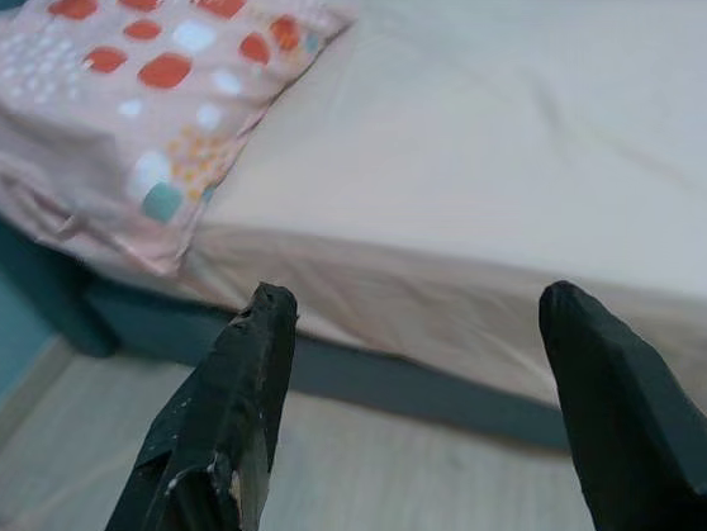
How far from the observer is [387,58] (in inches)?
34.57

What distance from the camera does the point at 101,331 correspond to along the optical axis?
965 mm

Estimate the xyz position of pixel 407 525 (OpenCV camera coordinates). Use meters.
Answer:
(0.084, 0.403, 0.805)

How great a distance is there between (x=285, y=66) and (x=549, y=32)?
48.7cm

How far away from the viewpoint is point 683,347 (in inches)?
22.08

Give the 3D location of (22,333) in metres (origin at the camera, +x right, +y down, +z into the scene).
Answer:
(-0.600, 0.124, 0.943)

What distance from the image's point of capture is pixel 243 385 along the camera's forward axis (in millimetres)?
74

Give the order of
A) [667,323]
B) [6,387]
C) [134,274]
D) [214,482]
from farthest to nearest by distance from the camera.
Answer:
[6,387]
[134,274]
[667,323]
[214,482]

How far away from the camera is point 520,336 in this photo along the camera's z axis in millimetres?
615

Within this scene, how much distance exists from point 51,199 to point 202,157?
0.629ft

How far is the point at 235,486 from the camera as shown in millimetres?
67

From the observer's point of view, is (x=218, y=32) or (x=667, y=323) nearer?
(x=667, y=323)

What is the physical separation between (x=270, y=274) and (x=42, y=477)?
59.2 centimetres

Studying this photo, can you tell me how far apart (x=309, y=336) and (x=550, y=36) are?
68.1 cm

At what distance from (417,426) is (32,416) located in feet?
2.307

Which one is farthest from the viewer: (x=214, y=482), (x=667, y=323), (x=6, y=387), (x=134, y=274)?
(x=6, y=387)

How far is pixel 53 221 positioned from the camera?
66.1cm

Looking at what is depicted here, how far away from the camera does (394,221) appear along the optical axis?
0.619 m

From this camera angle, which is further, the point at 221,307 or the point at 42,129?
the point at 221,307

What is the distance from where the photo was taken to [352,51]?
90.1 cm

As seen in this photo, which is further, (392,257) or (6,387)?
(6,387)

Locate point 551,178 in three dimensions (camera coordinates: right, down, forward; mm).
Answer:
(252, -111, 649)

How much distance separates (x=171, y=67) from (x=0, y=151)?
0.749ft
